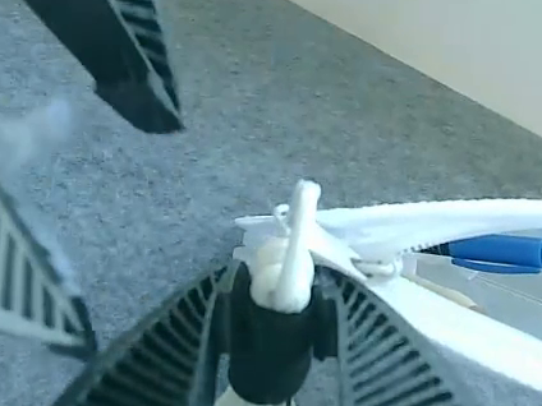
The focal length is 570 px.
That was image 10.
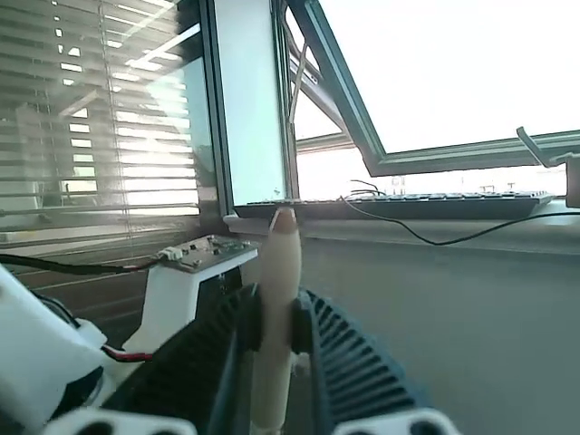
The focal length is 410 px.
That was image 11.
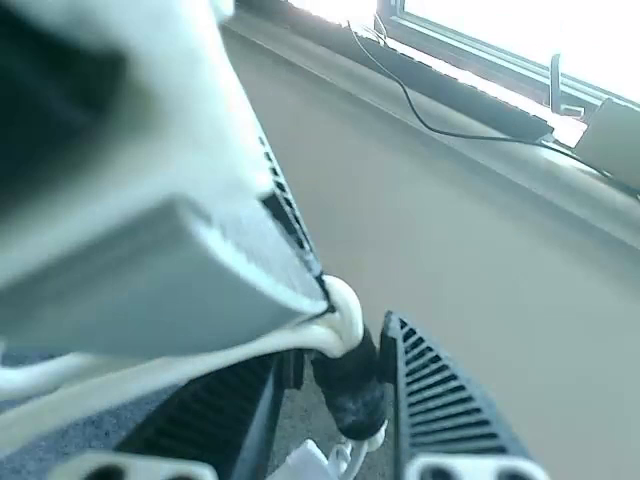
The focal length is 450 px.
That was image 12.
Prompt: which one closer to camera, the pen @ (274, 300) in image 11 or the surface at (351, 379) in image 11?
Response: the surface at (351, 379) in image 11

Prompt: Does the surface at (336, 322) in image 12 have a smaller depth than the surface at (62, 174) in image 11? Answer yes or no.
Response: yes

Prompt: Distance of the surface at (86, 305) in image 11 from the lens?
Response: approx. 0.599 m

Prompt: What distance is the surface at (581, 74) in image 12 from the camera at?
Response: approx. 0.727 m

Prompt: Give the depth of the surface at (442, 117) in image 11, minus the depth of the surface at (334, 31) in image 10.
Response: 0.317 m

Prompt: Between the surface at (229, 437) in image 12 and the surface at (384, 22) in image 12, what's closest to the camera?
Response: the surface at (229, 437) in image 12

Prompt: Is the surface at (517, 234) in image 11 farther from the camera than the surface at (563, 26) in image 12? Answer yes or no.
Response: no

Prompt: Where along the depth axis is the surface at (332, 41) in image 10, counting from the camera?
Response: approx. 0.501 m

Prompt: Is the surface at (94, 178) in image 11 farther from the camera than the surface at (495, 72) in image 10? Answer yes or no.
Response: yes

